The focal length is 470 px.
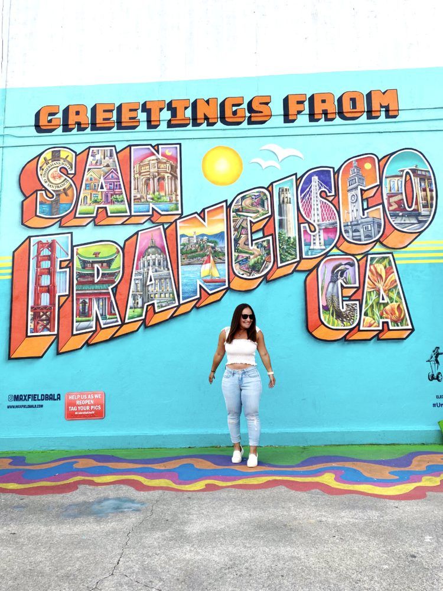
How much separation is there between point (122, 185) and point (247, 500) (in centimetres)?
446

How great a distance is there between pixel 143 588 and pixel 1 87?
6.86 meters

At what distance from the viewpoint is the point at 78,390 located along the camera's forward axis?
6191 mm

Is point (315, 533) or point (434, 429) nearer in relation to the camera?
point (315, 533)

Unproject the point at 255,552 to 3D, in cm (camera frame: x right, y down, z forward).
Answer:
(22, 170, 308)

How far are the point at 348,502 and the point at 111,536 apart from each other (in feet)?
6.58

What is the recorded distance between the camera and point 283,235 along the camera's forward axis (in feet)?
21.0

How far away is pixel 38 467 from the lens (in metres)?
5.38

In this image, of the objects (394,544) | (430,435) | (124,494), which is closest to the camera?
(394,544)

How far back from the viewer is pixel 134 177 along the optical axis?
6586 mm

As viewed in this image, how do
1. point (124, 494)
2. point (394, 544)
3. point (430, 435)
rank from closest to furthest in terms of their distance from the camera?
point (394, 544) → point (124, 494) → point (430, 435)

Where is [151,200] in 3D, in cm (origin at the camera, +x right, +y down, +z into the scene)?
(-98, -132, 651)

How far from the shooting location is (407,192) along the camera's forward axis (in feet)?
21.1

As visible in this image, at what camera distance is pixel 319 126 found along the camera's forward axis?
21.5 ft

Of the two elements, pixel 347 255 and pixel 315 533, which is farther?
pixel 347 255

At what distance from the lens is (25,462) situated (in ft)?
18.3

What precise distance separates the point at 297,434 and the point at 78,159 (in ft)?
15.8

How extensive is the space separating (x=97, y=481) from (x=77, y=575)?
6.60ft

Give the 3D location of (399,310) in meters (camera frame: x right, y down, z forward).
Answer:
(2.35, 0.20, 6.18)

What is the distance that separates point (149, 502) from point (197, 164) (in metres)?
4.41

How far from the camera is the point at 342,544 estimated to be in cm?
319

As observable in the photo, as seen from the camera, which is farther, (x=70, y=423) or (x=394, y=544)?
(x=70, y=423)

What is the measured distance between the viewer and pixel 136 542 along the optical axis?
3268 millimetres
